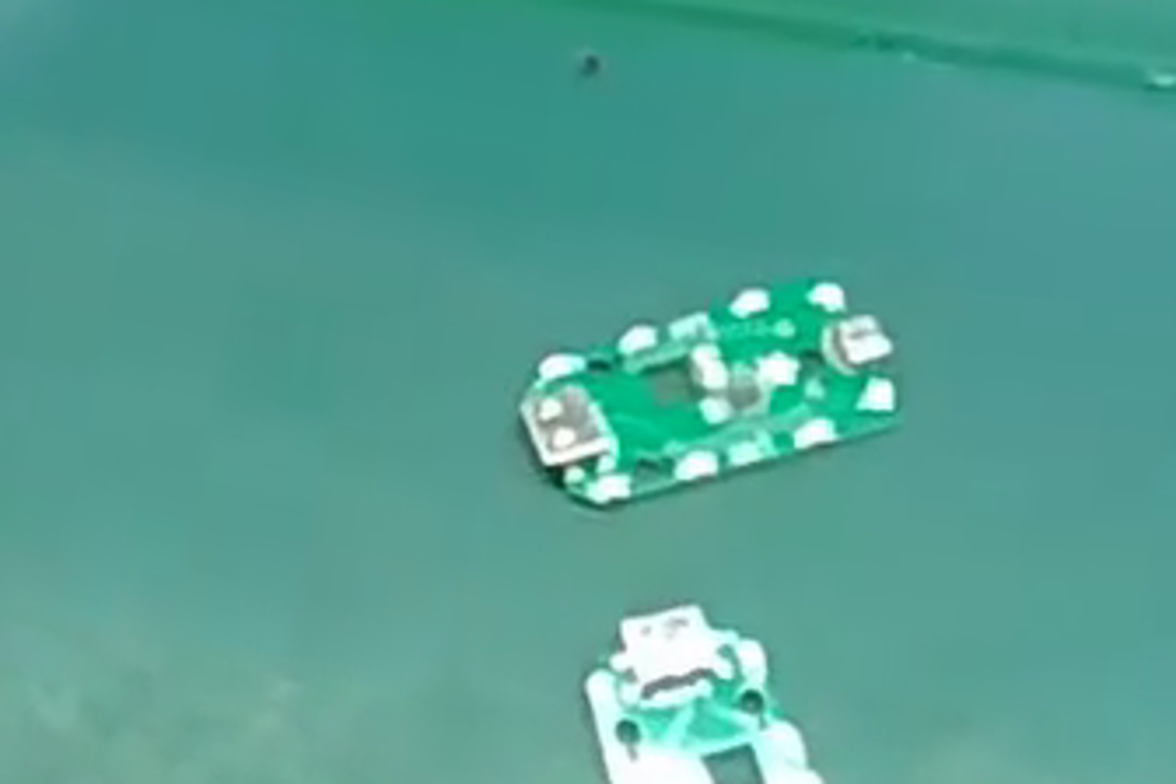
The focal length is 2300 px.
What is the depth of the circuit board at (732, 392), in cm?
39.7
